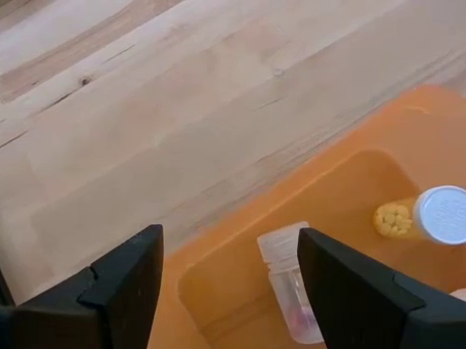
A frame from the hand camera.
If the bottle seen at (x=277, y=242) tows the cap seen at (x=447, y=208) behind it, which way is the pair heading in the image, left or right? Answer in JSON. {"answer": "left"}
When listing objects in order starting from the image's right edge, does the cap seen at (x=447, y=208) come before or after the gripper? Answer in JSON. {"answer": "before"}
